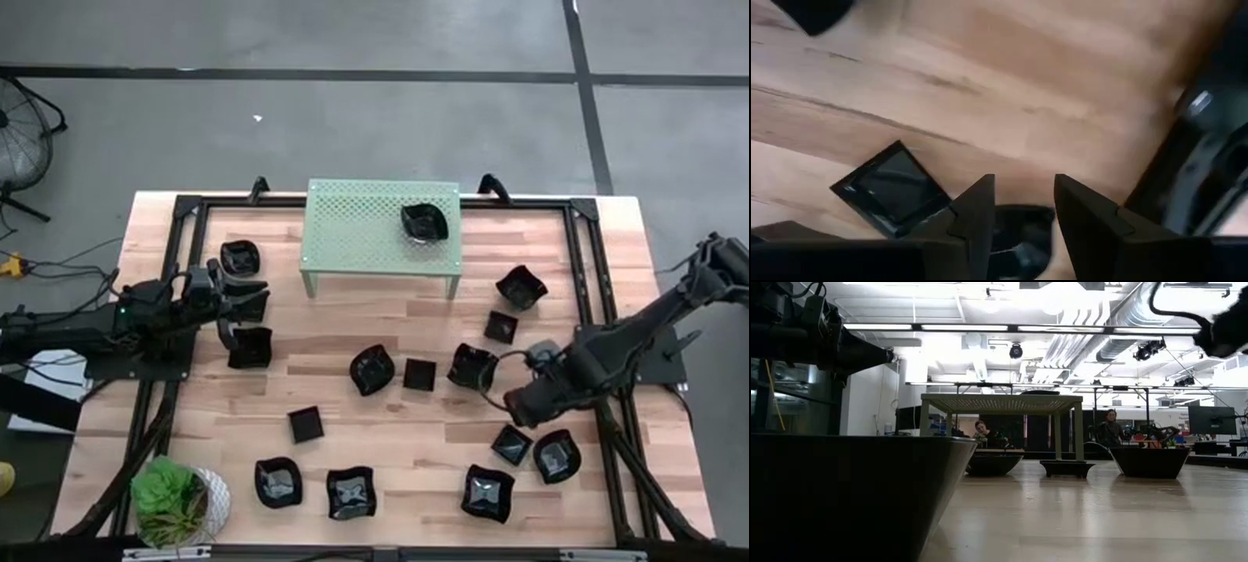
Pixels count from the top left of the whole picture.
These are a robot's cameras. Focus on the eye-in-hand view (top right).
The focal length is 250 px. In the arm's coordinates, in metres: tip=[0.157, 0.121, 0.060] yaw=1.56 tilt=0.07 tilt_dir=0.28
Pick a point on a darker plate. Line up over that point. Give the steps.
Darker plate: at (1018, 229)
Where the gripper would land: (1017, 120)
Error right in the image ≈ 0.002 m
Error up in the image ≈ -0.091 m
Image right, in the arm's axes = (cos(yaw), sin(yaw)) = (cos(1.56), sin(1.56)) = (0.011, 1.000)
Image up, in the arm's axes = (-sin(yaw), cos(yaw)) = (-1.000, 0.011)
Move = error right × image right + error up × image up = 0.002 × (0.011, 1.000) + (-0.091) × (-1.000, 0.011) = (0.091, 0.001) m
Target = tip + move = (0.157, 0.121) + (0.091, 0.001) = (0.248, 0.122) m
Distance to move = √(0.091² + 0.001²) = 0.091 m
Lined up before the move (within 0.02 m)? 0.091 ≥ 0.02, so no
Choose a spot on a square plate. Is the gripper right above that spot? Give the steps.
Square plate: at (895, 187)
Where the gripper would land: (1017, 120)
Error right in the image ≈ -0.091 m
Error up in the image ≈ -0.046 m
Image right, in the arm's axes = (cos(yaw), sin(yaw)) = (cos(1.56), sin(1.56)) = (0.011, 1.000)
Image up, in the arm's axes = (-sin(yaw), cos(yaw)) = (-1.000, 0.011)
Move = error right × image right + error up × image up = -0.091 × (0.011, 1.000) + (-0.046) × (-1.000, 0.011) = (0.045, -0.092) m
Target = tip + move = (0.157, 0.121) + (0.045, -0.092) = (0.202, 0.029) m
Distance to move = √(0.045² + (-0.092)²) = 0.102 m
Lined up (within 0.02 m)? 0.102 ≥ 0.02, so no
